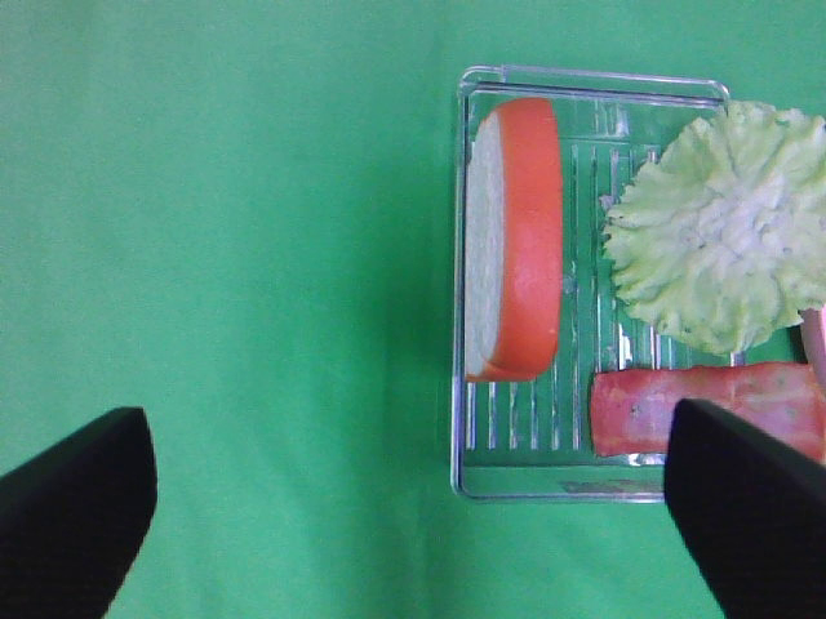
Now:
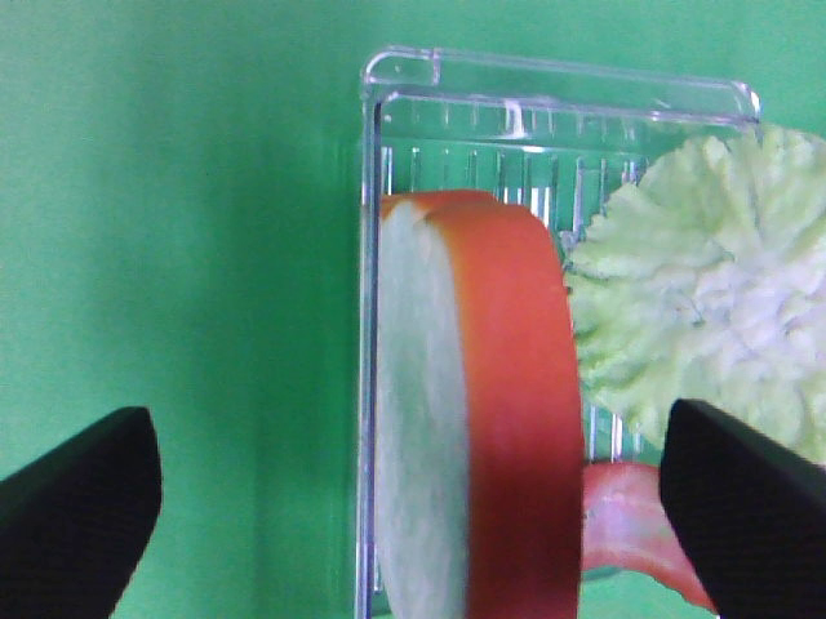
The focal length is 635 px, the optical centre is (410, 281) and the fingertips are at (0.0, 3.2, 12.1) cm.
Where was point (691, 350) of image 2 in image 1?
[698, 264]
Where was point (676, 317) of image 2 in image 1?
[687, 246]
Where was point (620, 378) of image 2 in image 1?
[650, 297]
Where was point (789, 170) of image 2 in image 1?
[748, 128]
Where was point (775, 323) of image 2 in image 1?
[751, 231]
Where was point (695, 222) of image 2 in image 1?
[694, 178]
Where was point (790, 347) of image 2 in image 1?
[764, 246]
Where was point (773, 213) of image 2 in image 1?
[742, 158]
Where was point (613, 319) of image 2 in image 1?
[643, 254]
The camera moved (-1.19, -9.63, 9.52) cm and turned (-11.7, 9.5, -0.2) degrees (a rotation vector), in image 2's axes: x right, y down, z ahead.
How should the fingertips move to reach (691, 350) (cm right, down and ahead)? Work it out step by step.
Match in image 1: (698, 264)
Lens distortion: small
Without the rotation = (698, 264) rotated by (11.7, -9.5, 0.2) degrees = (584, 137)
Parallax in y = 137 - 350 = -213 px
Pixels from centre = 137 - 281 = -144 px
Depth = (focal length · move down - pixels from centre · move ahead) / parallax = (635 · (-9.63) - (-144) · 9.52) / (-213) = (-6115.05 - (-1370.88)) / (-213) = -4744.17 / (-213) = 22.3 cm
Right of the camera = (x - centre x) · depth / focal length = (691 - 410) · 22.3 / 635 = 9.9 cm
Down from the camera = (y - centre y) · depth / focal length = (350 - 281) · 22.3 / 635 = 2.4 cm
Offset = (right, down, depth) - fingertips = (9.9, 2.4, 22.3) - (0.0, 3.2, 12.1) = (9.9, -0.8, 10.2) cm
Between the fingers? no
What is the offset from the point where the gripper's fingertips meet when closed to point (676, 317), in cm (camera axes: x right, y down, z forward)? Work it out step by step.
Match in image 1: (687, 246)
Lens distortion: small
Without the rotation = (687, 246) rotated by (11.7, -9.5, 0.2) degrees = (576, 119)
Parallax in y = 119 - 317 = -198 px
Pixels from centre = 119 - 281 = -162 px
Depth = (focal length · move down - pixels from centre · move ahead) / parallax = (635 · (-9.63) - (-162) · 9.52) / (-198) = (-6115.05 - (-1542.24)) / (-198) = -4572.81 / (-198) = 23.1 cm
Right of the camera = (x - centre x) · depth / focal length = (676 - 410) · 23.1 / 635 = 9.7 cm
Down from the camera = (y - centre y) · depth / focal length = (317 - 281) · 23.1 / 635 = 1.3 cm
Offset = (right, down, depth) - fingertips = (9.7, 1.3, 23.1) - (0.0, 3.2, 12.1) = (9.7, -1.9, 11.0) cm
Between the fingers? no
